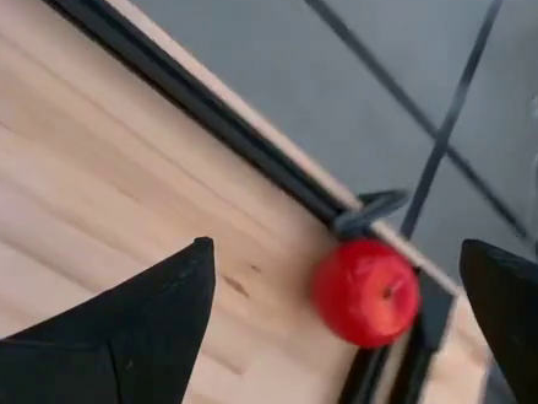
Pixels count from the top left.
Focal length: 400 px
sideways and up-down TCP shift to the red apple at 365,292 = right 0.031 m, then down 0.119 m
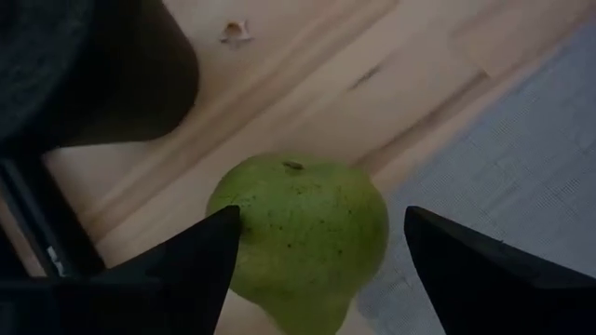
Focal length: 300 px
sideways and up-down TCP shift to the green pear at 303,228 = left 0.009 m, then down 0.002 m
